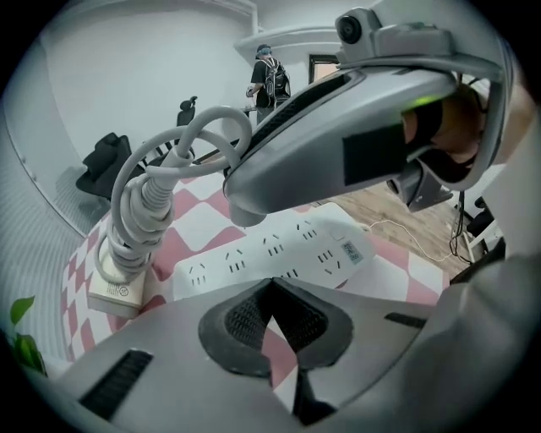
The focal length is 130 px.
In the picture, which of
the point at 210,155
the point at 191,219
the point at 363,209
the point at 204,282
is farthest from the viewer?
the point at 210,155

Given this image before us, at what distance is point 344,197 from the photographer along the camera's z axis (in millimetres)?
1312

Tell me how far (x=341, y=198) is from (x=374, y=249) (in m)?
1.380

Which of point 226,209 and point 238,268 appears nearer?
point 238,268

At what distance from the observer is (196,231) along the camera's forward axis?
18.0 cm

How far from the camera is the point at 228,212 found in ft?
0.659

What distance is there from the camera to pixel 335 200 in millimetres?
1296

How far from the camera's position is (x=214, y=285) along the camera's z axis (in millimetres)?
106

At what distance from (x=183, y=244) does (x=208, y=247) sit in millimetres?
43

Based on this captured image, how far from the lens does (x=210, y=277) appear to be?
11.0 centimetres

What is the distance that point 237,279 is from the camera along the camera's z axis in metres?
0.111

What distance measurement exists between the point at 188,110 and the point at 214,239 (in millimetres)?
1922

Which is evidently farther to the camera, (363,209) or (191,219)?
(363,209)

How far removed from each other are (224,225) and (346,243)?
0.167m

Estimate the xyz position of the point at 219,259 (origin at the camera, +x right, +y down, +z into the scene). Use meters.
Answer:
(-0.053, 0.046, 0.122)

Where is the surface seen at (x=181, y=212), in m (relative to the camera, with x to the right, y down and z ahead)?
(-0.165, -0.005, 0.207)

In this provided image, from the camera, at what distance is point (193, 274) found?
0.365ft
